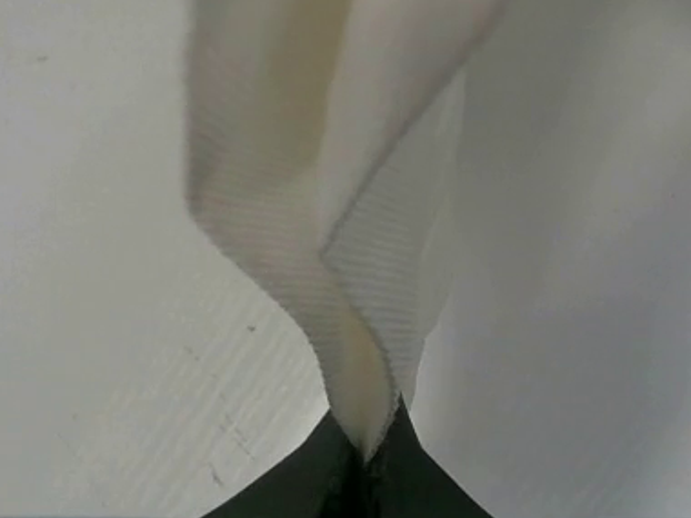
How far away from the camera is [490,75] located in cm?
23.8

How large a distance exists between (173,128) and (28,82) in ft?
0.196

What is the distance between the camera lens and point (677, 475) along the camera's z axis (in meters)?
0.206

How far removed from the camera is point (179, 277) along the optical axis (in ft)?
0.814

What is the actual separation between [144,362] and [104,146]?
0.078 meters

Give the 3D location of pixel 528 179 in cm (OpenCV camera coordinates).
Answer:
(5.9, -2.6, 23.0)

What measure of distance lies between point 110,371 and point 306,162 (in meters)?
0.098

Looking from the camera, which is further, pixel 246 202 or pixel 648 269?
pixel 246 202

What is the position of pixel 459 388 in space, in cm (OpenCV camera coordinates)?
(3.6, 4.1, 22.3)

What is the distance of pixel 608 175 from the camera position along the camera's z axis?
22.5 centimetres

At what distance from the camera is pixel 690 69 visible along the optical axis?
22.5cm

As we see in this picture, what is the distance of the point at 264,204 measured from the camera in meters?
0.243

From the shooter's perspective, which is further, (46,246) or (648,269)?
(46,246)

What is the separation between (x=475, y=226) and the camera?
231mm

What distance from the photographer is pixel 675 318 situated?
0.214 m

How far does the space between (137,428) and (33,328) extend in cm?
5.2

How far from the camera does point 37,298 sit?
0.845ft

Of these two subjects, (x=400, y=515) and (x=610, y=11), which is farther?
(x=610, y=11)

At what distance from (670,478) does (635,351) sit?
0.040 meters

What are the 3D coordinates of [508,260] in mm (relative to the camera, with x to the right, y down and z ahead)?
(52, 1, 227)

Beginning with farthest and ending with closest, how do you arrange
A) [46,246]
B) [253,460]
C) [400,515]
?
[46,246] → [253,460] → [400,515]

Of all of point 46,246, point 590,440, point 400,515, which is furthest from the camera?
point 46,246

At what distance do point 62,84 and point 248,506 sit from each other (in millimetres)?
225
